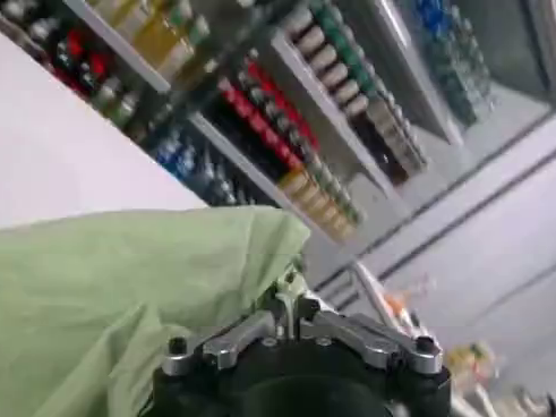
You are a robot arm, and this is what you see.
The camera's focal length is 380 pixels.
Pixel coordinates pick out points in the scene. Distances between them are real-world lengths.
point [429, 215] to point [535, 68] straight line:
1.32 m
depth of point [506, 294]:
3.25 m
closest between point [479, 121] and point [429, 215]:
Point [479, 121]
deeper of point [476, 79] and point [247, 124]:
Point [476, 79]
